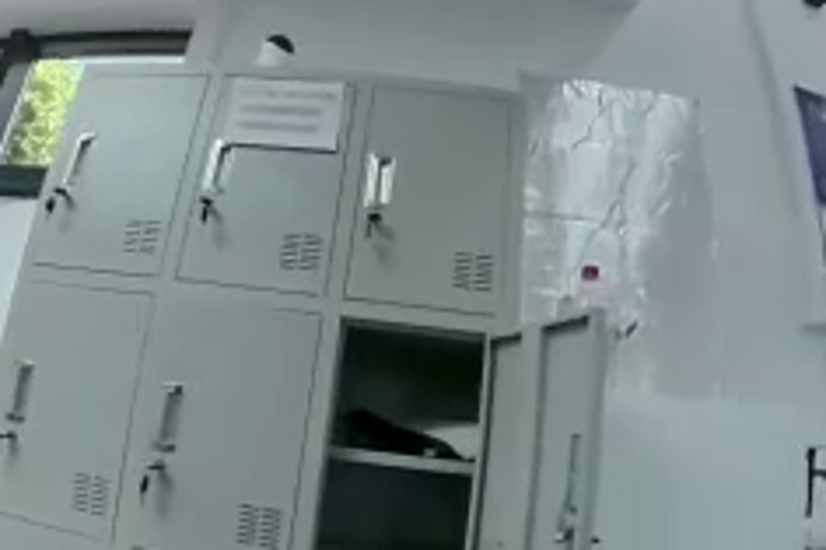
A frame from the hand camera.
> Quick check: width of the locker near (428, 243)?
10.3 inches
